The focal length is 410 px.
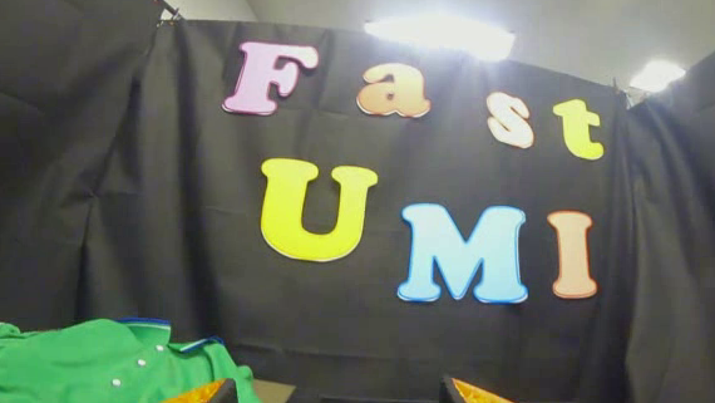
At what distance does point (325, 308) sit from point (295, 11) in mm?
2497

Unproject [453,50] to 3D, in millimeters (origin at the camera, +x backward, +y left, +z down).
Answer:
(-1361, -343, -623)

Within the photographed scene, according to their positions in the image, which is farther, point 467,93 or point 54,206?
point 467,93

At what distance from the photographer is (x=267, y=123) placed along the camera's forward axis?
1203 mm

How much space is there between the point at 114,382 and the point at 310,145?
966 millimetres

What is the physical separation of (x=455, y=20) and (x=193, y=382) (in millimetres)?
2857

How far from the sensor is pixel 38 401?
0.755 ft

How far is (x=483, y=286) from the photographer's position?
41.36 inches

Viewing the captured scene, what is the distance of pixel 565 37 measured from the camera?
2420 mm

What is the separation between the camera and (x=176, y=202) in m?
1.06

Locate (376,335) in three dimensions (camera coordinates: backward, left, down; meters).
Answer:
(-1.005, -0.051, 0.395)

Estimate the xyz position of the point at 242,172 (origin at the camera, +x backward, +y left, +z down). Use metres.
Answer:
(-1.136, 0.325, -0.097)

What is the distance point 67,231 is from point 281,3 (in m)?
2.35

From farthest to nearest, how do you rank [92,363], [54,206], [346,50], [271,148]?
[346,50] > [271,148] > [54,206] > [92,363]

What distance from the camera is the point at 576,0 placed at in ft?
6.71

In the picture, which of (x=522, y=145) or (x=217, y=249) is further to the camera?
(x=522, y=145)

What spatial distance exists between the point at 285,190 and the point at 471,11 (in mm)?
2145

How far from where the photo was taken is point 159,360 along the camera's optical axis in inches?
15.13

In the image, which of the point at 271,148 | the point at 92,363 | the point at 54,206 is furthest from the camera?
the point at 271,148

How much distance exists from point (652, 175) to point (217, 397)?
1413 millimetres

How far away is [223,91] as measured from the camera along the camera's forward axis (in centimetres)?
121.7

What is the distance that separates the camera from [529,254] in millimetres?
1088

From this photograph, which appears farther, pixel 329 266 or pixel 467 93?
pixel 467 93
